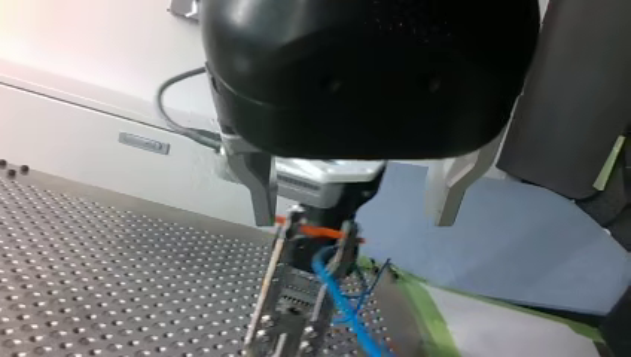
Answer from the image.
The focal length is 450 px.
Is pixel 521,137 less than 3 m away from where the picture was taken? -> yes
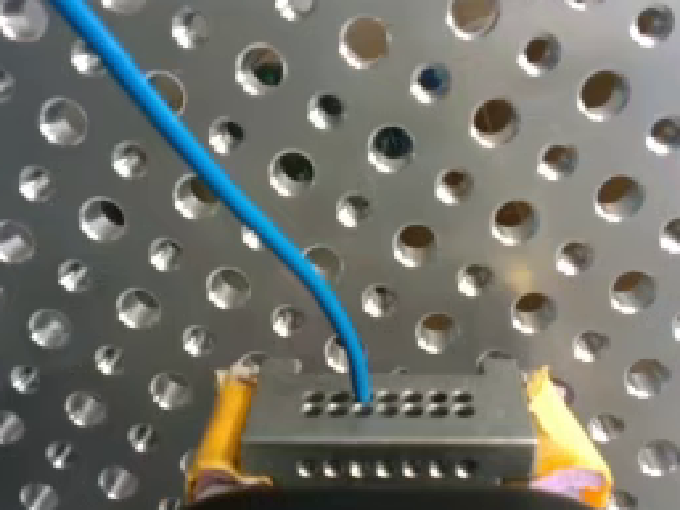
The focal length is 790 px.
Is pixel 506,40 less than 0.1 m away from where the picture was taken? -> no
